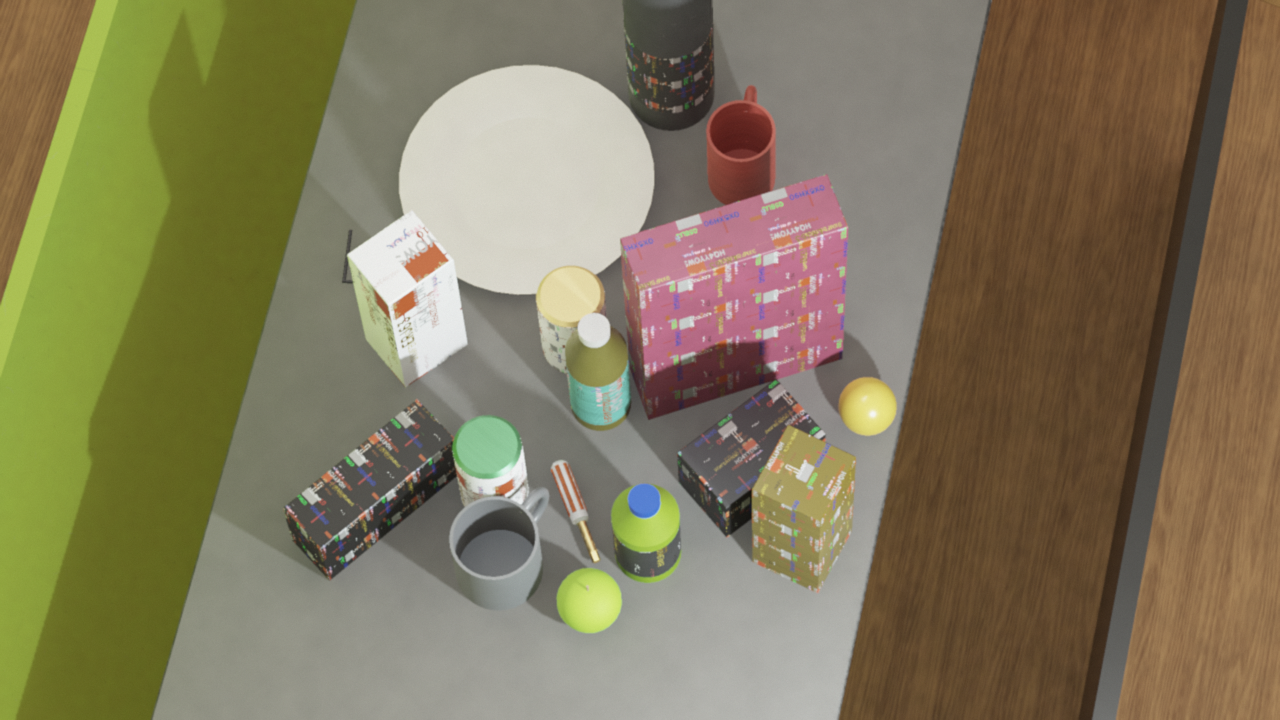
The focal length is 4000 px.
1. What width must the gripper clear to close on the can seen at [489, 460]?
around 0.07m
2. From this vantage point, how far off is the bottle seen at [646, 533]?
around 3.78m
